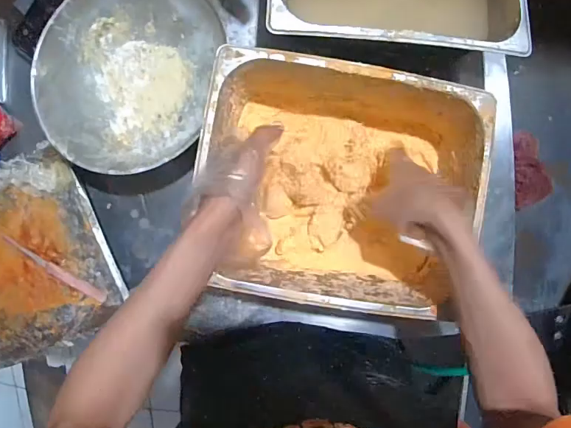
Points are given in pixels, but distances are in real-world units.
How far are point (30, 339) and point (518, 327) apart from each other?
66.4 cm

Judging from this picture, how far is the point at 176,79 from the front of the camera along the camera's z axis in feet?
1.974

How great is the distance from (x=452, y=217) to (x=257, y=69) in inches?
11.73

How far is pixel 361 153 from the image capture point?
588 mm

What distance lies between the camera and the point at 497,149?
2.016 feet

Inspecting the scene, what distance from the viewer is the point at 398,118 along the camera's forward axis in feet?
1.952

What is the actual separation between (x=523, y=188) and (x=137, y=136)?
710mm

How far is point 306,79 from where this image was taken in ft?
1.838

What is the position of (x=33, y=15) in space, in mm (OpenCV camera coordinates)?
(-397, -302, 578)

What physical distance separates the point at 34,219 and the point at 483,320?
61.3 cm

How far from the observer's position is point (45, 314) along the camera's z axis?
2.027 ft

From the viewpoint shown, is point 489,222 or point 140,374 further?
point 489,222

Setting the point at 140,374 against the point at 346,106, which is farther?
the point at 346,106

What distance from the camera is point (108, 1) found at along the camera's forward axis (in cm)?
54.1

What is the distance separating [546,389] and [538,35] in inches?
29.77

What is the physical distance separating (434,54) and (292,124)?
23.9cm

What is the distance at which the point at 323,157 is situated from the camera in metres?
0.567

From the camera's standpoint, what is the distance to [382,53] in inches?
23.69

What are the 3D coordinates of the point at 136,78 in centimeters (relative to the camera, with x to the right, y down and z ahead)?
(-21.2, -18.9, 59.6)

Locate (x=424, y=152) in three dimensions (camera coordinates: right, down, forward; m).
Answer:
(0.195, -0.084, 0.611)
